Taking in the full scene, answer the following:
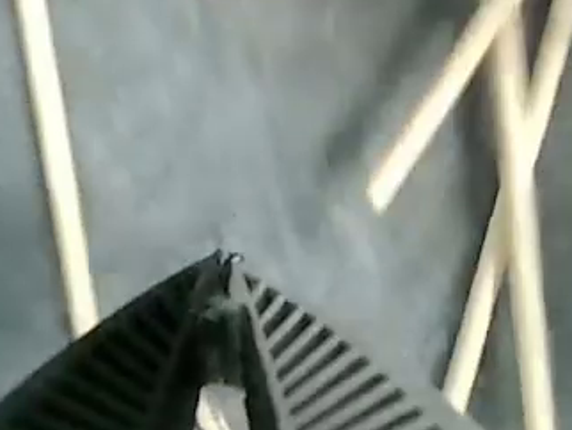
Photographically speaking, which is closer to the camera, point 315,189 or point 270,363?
point 270,363

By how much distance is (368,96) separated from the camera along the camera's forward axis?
0.555 ft

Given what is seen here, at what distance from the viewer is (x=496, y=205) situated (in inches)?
6.76

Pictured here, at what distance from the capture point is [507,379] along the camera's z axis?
0.576 ft

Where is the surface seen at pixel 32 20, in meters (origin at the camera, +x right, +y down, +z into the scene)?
(-0.054, -0.041, 0.166)

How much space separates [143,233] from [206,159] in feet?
0.07

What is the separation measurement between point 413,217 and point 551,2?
2.09 inches

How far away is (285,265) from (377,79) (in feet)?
0.15

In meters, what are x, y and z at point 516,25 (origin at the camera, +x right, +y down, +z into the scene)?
(0.048, -0.040, 0.167)

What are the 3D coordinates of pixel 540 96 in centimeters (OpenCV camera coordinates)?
(5.3, -2.5, 16.8)

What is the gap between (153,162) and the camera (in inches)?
6.75

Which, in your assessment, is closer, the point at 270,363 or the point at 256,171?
the point at 270,363

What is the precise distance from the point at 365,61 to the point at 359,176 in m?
0.02

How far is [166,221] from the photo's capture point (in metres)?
0.17

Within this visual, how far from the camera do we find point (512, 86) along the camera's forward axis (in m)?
0.17

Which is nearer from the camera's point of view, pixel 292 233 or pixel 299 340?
pixel 299 340

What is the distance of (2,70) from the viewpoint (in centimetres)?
16.9

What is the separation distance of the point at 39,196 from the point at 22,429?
8.9cm

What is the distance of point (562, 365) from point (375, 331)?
0.04 metres

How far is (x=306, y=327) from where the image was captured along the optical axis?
0.11 m

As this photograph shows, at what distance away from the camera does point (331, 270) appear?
0.17 meters
